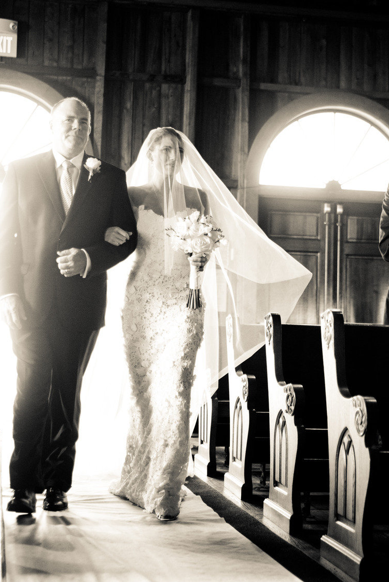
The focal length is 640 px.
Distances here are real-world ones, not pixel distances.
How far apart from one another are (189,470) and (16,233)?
193 centimetres

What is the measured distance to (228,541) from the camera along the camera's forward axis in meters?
2.66

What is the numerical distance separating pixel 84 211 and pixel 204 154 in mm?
4647

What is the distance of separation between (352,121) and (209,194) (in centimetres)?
466

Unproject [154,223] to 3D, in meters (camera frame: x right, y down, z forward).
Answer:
(-0.21, -0.36, 3.42)

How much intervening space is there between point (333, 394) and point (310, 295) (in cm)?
498

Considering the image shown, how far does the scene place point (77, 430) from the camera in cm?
295

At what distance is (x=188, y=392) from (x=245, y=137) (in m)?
4.93

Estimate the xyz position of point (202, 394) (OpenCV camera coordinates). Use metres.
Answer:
(0.05, 0.63, 3.86)

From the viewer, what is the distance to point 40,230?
2.95 metres

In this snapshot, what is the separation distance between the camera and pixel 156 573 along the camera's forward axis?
2.18m

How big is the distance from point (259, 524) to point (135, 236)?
1.52 meters

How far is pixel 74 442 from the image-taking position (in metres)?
2.97

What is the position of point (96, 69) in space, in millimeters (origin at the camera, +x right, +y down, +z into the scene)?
(-1109, -2519, 7265)

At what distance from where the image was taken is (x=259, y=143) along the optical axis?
7.55 meters

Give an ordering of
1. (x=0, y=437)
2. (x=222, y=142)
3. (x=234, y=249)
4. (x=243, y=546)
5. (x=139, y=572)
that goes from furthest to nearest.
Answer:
(x=222, y=142)
(x=0, y=437)
(x=234, y=249)
(x=243, y=546)
(x=139, y=572)

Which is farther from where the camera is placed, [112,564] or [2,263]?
[2,263]

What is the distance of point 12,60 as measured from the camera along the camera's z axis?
7147mm

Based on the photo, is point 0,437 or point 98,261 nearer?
point 98,261

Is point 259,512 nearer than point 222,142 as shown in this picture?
Yes

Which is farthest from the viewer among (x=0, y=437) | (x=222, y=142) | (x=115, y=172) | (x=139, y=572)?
(x=222, y=142)

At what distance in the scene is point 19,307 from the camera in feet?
9.33

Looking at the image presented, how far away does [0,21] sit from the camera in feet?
23.2
